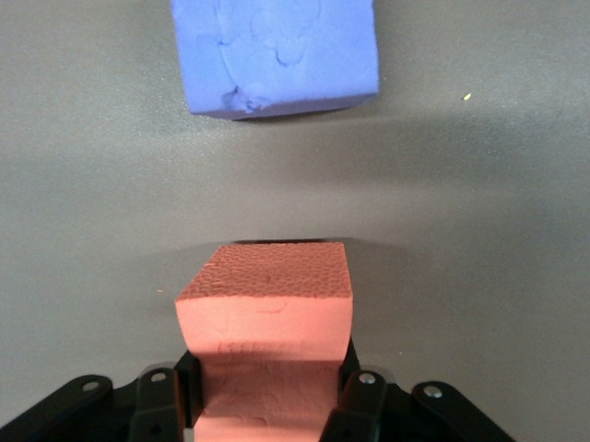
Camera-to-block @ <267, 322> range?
4.8 in

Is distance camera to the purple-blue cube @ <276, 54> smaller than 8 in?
yes

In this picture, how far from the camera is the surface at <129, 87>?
6.7 in

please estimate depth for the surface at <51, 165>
7.1 in

